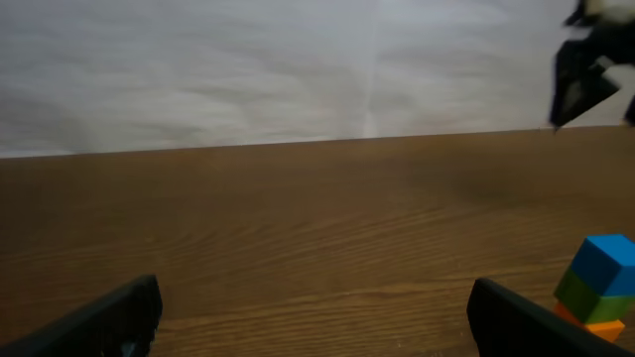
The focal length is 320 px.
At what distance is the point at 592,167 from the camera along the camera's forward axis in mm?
598

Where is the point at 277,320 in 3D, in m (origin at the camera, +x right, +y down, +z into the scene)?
(-0.030, 0.130, 0.295)

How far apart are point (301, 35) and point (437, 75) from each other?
0.287 m

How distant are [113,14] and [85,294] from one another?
414 mm

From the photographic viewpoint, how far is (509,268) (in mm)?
360

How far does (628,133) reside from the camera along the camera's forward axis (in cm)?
76.6

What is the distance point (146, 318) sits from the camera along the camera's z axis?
92 mm

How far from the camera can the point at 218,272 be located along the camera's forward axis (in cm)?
34.5

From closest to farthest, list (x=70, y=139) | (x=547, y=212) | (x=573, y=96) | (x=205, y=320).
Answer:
(x=205, y=320) → (x=573, y=96) → (x=547, y=212) → (x=70, y=139)

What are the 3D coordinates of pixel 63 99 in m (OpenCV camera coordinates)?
(-0.412, -0.133, 0.531)

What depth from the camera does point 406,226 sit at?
424 mm

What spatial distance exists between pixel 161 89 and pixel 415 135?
0.515 m

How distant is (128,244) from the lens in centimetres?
37.8

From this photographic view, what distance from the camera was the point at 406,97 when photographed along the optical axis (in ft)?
2.150

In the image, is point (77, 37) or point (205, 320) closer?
point (205, 320)

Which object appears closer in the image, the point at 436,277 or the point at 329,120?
the point at 436,277

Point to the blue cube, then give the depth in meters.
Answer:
[607,262], 0.202 meters

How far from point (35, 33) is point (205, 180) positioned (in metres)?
0.333
